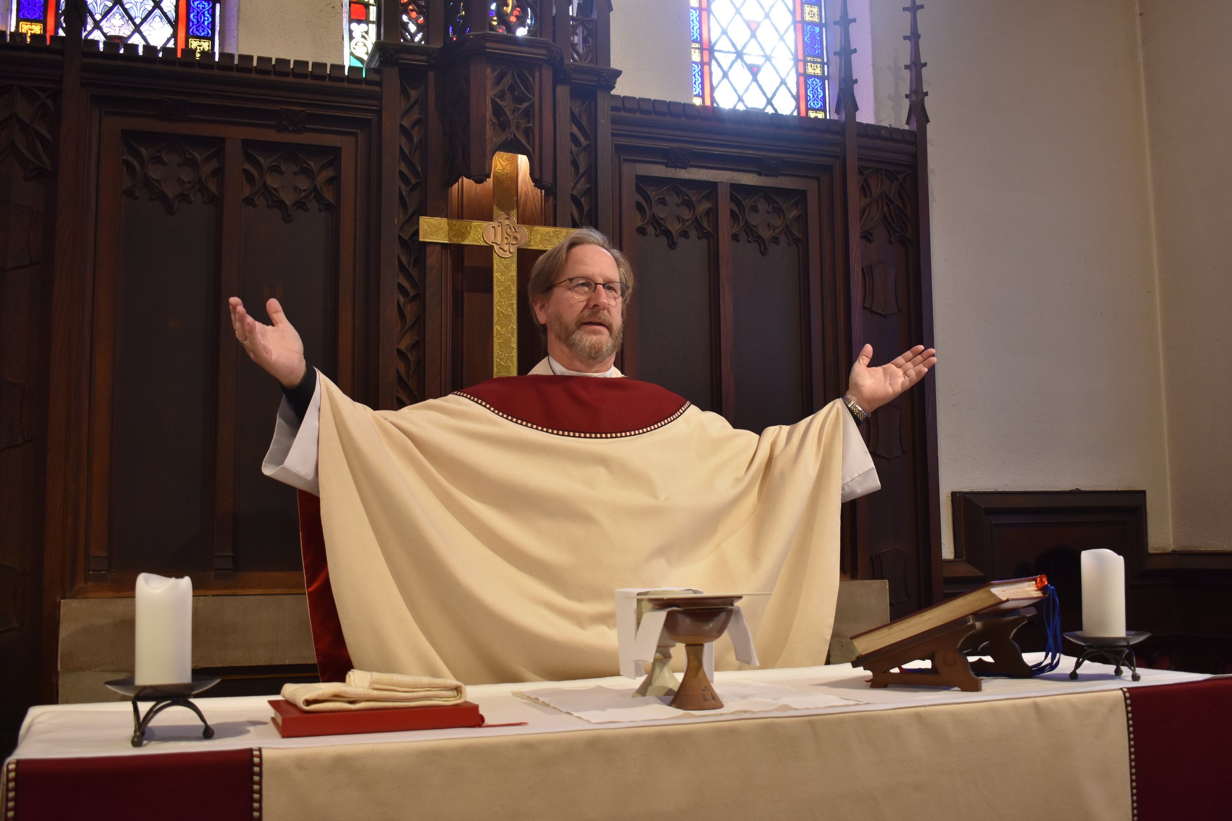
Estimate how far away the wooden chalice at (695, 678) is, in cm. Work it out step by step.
Opposite edges: (698, 606), (698, 710)
Physical span ≈ 20.3 cm
Apparent span = 710 - 606 = 104 px
Focal length ≈ 1070 px
Depth = focal length * physical span / apparent span = 1070 * 20.3 / 104 = 208.9 cm
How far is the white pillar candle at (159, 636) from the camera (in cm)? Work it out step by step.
Opposite edges: (163, 576), (162, 684)
Physical span ≈ 18.6 cm
Apparent span = sqrt((163 - 162)^2 + (684 - 576)^2) = 108 px
Depth = focal length * physical span / apparent span = 1070 * 18.6 / 108 = 184.3 cm
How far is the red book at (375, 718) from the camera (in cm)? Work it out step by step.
Opposite edges: (272, 718), (484, 718)
Physical span ≈ 36.7 cm
Apparent span = 484 - 272 = 212 px
Depth = focal length * physical span / apparent span = 1070 * 36.7 / 212 = 185.2 cm
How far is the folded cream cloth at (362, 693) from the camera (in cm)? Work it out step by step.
Opposite edges: (280, 694), (464, 685)
Physical span ≈ 33.0 cm
Apparent span = sqrt((464 - 280)^2 + (694 - 685)^2) = 184 px
Depth = focal length * physical span / apparent span = 1070 * 33.0 / 184 = 191.9 cm
